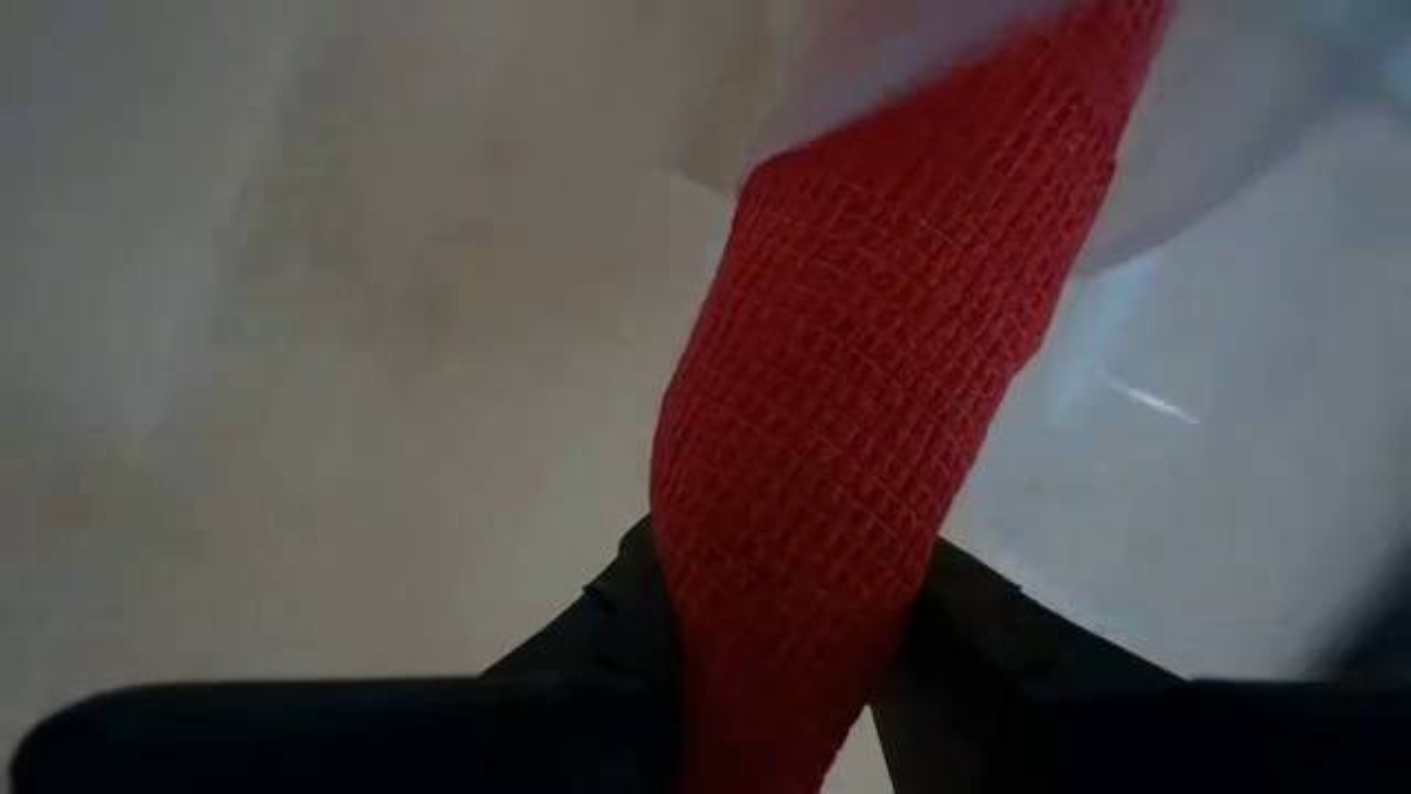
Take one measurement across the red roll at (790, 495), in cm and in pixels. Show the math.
Physical size ≈ 7.4 cm
Opposite edges: (685, 738), (983, 55)
Size in the image = √((983 - 685)² + (738 - 55)²) = 745 px
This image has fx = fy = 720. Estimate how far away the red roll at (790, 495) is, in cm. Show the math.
Distance = focal length × physical size / size in the image = 720 × 7.4 / 745 = 7.2 cm
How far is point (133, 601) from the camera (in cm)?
18.2
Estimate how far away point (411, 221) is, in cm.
17.5
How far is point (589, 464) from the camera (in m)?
0.207
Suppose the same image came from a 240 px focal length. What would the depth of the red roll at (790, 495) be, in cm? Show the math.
Distance = focal length × physical size / size in the image = 240 × 7.4 / 745 = 2.4 cm
